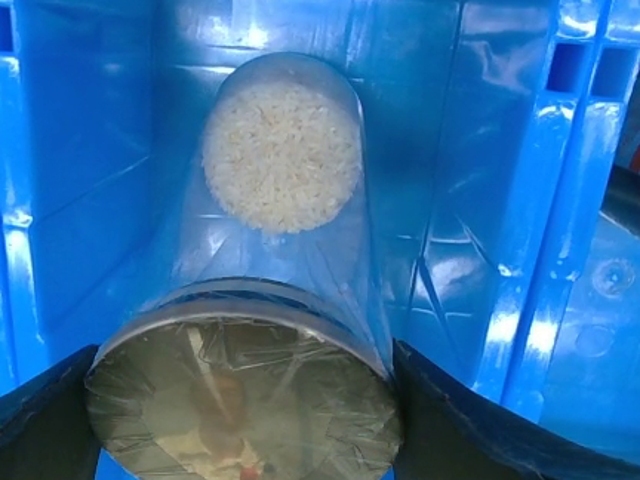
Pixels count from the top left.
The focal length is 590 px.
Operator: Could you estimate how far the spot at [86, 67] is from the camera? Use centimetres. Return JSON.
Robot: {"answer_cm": 18.5}
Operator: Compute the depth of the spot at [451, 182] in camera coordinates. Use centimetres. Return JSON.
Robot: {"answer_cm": 22.8}
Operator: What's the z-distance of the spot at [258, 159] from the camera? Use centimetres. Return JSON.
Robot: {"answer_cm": 21.0}
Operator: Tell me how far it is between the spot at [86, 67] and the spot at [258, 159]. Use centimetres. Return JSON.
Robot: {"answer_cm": 6.4}
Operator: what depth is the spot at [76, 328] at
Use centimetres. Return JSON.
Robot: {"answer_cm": 19.6}
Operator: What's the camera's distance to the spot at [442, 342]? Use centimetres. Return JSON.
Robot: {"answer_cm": 21.4}
